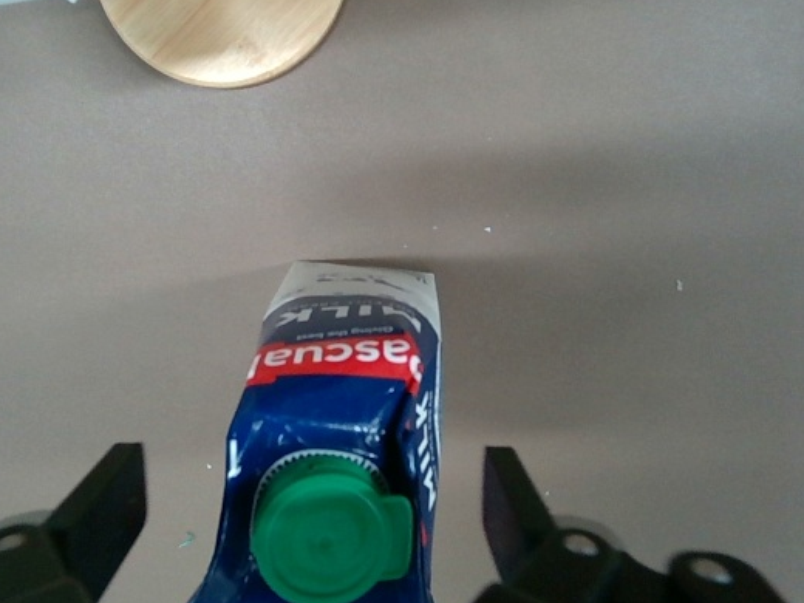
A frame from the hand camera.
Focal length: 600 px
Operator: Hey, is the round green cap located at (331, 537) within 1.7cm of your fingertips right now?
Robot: No.
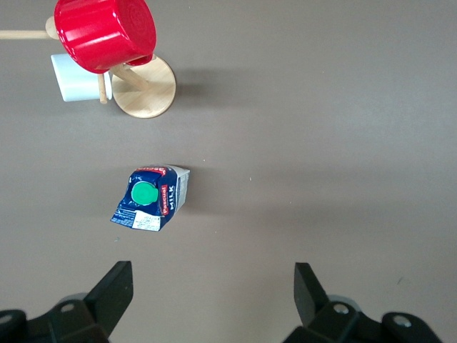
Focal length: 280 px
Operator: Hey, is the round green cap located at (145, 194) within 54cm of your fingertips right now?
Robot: Yes.
